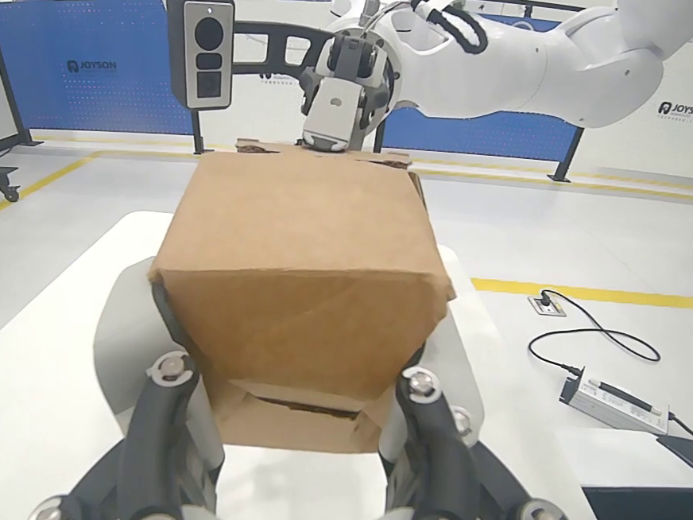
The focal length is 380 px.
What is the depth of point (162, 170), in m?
2.68
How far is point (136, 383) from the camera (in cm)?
8.9
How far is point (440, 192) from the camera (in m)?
2.59
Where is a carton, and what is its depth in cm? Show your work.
Position in the image: (298, 263)
Endpoints: (165, 286), (445, 313)
Apparent size = sqrt((445 - 165)^2 + (313 - 286)^2) = 281 px
True size: about 6.8 cm
Distance from the camera = focal length * true size / apparent size = 380 * 6.8 / 281 = 9.2 cm
